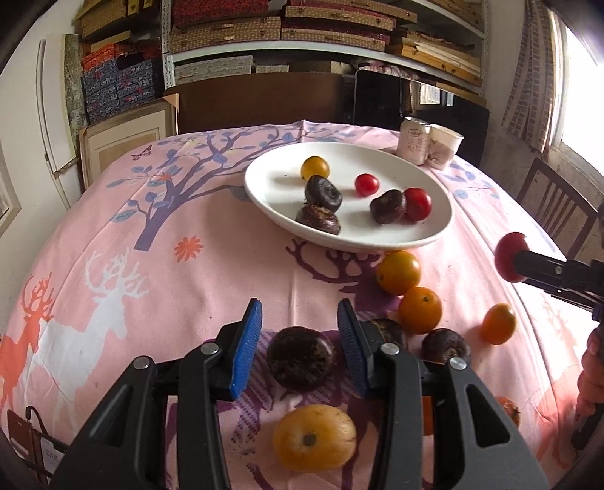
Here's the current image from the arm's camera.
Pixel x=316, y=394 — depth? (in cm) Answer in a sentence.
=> The camera is 12.5 centimeters from pixel x=316, y=394.
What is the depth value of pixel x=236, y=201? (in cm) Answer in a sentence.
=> It's roughly 27.1 centimeters from the lens.
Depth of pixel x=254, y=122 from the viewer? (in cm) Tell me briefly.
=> 98.4 centimeters or so.
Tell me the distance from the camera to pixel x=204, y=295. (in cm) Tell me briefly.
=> Around 17.5 centimeters.
